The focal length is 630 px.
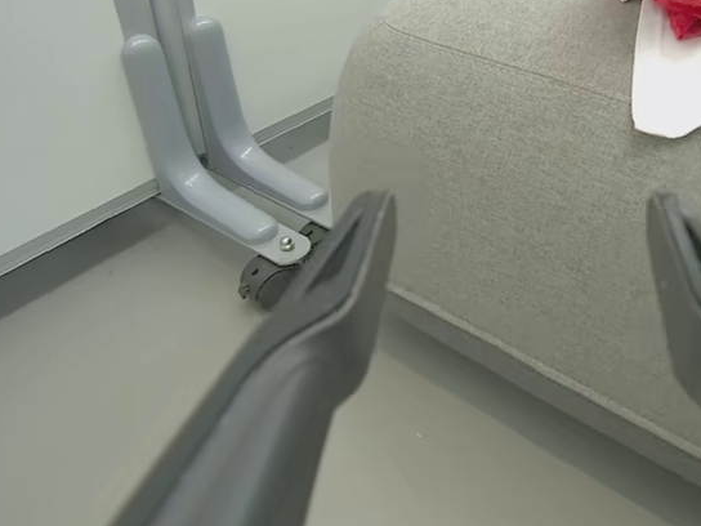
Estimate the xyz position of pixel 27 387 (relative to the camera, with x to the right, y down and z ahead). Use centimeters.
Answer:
(-27.7, 10.6, 64.3)

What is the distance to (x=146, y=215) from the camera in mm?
814

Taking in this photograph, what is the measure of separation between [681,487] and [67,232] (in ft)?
2.044

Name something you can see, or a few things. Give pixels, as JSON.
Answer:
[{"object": "caster", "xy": [268, 284]}]

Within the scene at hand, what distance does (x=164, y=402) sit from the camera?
62.0 centimetres

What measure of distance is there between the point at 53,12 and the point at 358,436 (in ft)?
1.483

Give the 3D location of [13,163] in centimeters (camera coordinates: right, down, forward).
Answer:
(-29.4, -9.2, 62.8)

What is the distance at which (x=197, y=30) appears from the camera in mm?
678

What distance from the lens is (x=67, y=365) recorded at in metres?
0.658

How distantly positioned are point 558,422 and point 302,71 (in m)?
0.533

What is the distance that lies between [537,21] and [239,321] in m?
0.425

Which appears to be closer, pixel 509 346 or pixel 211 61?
pixel 509 346

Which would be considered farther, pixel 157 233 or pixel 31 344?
pixel 157 233

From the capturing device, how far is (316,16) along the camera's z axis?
0.796 meters

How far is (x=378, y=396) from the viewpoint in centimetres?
60.1

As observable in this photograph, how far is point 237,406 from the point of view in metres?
0.073

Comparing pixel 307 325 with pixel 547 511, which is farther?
pixel 547 511

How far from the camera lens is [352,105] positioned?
477mm
